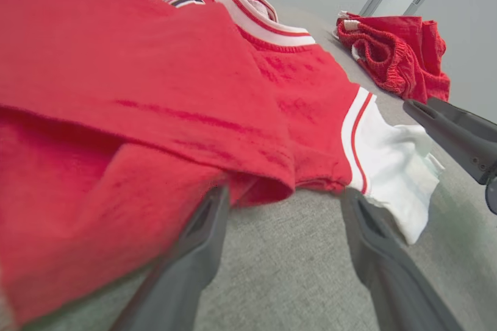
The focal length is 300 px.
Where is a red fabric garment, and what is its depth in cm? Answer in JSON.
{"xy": [394, 43], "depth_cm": 34.6}
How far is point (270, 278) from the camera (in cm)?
11.9
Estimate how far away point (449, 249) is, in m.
0.215
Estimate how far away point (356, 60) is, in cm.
38.5
